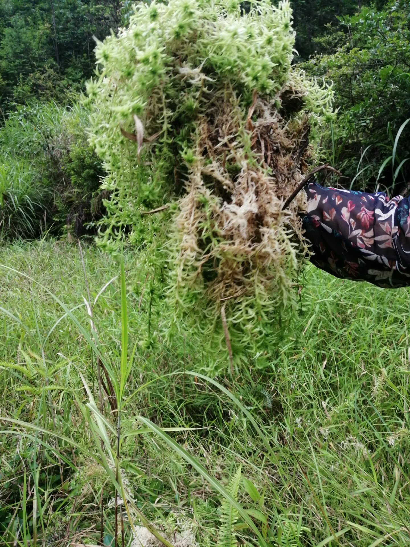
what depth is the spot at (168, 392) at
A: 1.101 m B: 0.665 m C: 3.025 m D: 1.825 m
D
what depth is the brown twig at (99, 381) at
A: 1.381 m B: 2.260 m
A
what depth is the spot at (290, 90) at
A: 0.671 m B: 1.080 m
B
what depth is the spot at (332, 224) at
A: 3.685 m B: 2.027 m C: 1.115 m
C
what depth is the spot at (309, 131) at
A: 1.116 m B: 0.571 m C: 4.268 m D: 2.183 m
A
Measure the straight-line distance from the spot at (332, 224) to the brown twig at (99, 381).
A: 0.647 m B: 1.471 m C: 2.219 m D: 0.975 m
A
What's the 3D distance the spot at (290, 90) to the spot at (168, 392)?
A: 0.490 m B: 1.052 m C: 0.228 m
B
